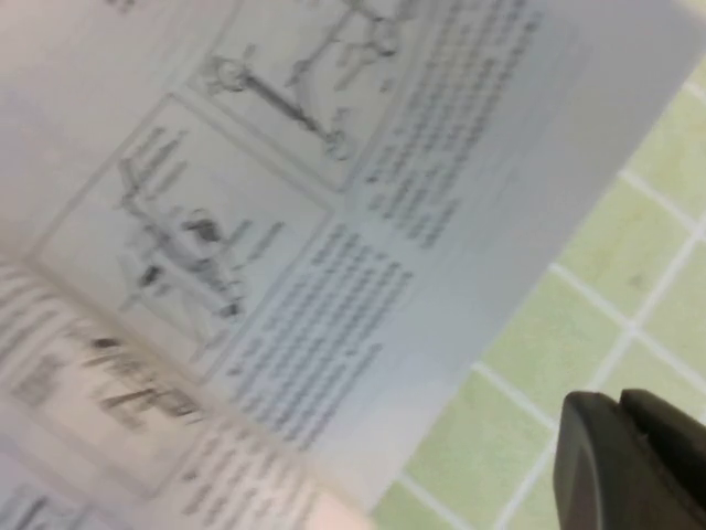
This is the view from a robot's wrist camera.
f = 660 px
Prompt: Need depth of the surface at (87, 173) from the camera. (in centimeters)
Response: 21.1 centimeters

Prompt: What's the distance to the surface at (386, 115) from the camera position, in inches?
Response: 9.0 inches

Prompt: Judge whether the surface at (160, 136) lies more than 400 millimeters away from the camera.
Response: No

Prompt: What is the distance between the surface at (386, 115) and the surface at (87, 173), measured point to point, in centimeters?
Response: 9.9 centimeters

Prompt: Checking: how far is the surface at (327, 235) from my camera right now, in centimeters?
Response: 21.8 centimeters

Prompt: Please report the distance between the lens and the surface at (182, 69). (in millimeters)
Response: 222 millimeters

